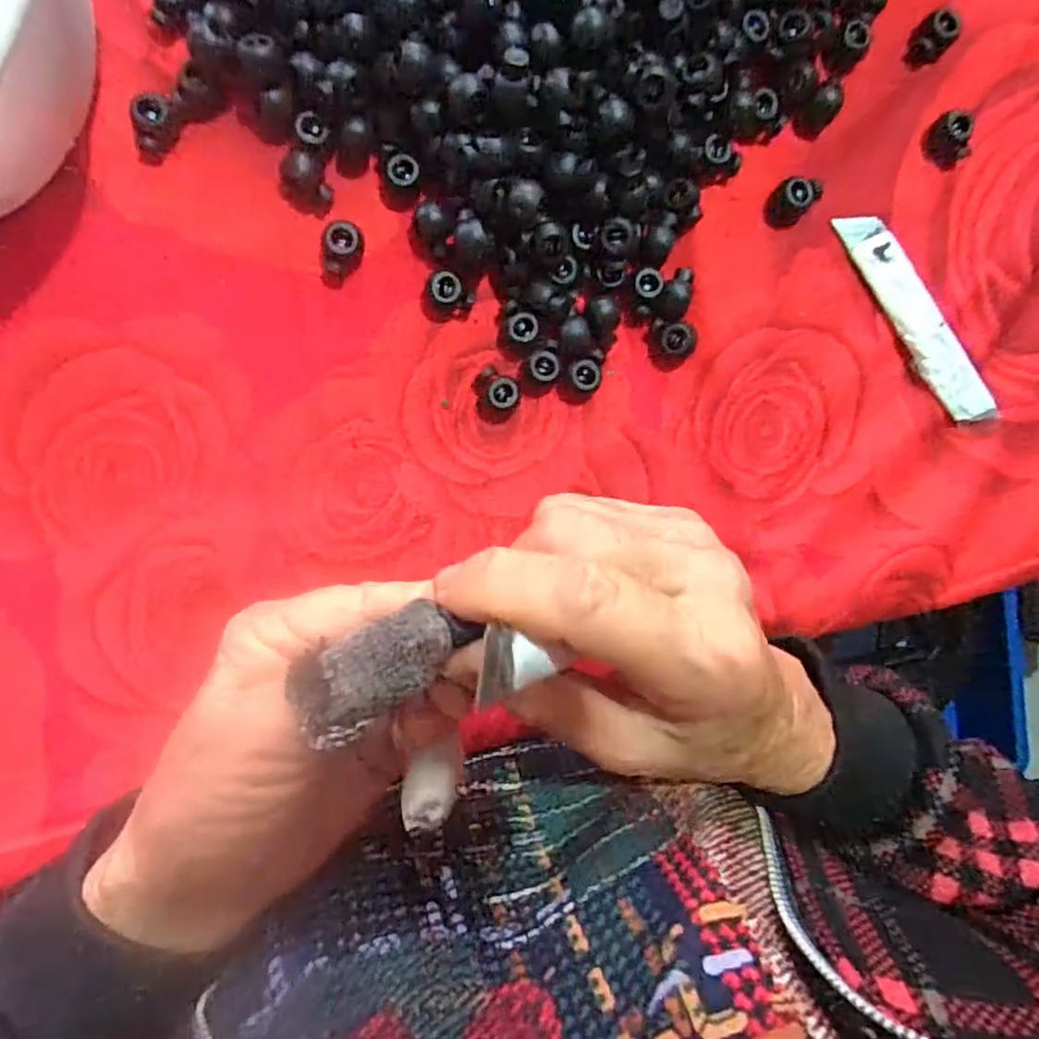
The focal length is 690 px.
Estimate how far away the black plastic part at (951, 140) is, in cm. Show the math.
Edge pixels: (948, 111), (948, 170)
Real span ≈ 2.5 cm
Span in pixels = 170 − 111 = 59 px
Depth = focal length × real span / span in pixels = 690 × 2.5 / 59 = 29.2 cm
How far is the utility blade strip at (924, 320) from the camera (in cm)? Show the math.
Edge pixels: (852, 217), (977, 422)
Real span ≈ 10.1 cm
Span in pixels = √((977 − 852)² + (422 − 217)²) = 240 px
Depth = focal length × real span / span in pixels = 690 × 10.1 / 240 = 29.0 cm
